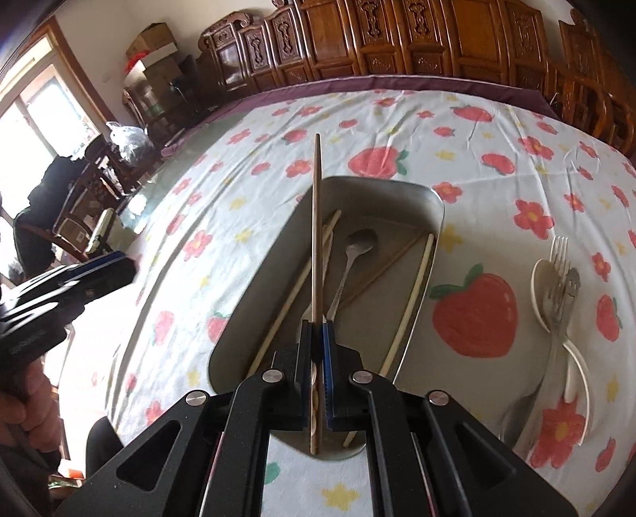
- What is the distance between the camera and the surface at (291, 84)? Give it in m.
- 1.088 m.
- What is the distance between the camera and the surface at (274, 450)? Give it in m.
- 0.154 m.
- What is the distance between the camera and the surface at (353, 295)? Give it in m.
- 0.207 m.
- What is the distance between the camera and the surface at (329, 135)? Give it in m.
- 0.371 m.
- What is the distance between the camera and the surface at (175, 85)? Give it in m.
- 1.055 m.
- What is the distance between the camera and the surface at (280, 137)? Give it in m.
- 0.424 m.
